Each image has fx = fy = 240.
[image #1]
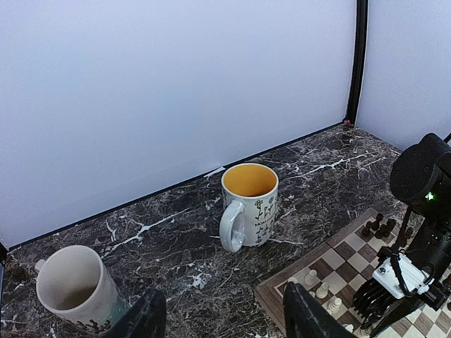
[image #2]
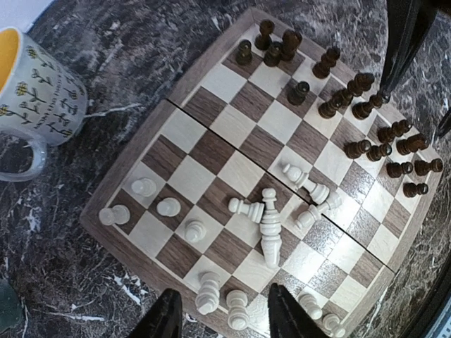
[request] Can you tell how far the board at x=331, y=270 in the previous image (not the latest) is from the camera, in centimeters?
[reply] 31.8 cm
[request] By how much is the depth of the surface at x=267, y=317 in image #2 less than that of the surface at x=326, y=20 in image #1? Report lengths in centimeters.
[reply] 38.0 cm
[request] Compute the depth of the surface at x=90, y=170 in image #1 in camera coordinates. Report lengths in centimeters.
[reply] 45.7 cm
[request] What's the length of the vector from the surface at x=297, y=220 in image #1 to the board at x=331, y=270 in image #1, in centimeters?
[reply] 13.8 cm
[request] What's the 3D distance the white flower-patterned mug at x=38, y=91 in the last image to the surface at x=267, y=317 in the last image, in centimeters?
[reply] 27.5 cm
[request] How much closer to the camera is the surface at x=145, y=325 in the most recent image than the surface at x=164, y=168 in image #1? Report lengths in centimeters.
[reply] 48.7 cm
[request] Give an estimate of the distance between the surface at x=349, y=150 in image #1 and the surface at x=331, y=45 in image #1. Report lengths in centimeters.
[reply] 32.8 cm
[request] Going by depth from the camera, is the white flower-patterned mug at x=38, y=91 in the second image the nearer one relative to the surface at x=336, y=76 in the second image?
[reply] yep
